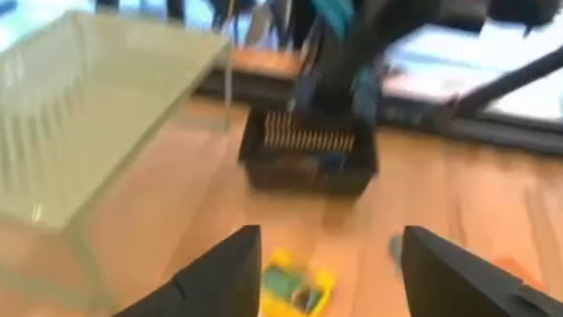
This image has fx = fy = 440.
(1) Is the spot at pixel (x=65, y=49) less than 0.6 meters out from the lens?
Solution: yes
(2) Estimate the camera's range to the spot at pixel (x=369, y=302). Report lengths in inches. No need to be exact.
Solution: ~16 inches
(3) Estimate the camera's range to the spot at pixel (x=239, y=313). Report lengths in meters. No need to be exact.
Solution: ~0.08 meters
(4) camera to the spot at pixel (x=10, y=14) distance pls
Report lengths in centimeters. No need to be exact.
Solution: ~271 centimeters
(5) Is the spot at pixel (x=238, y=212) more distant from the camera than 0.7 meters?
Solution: no
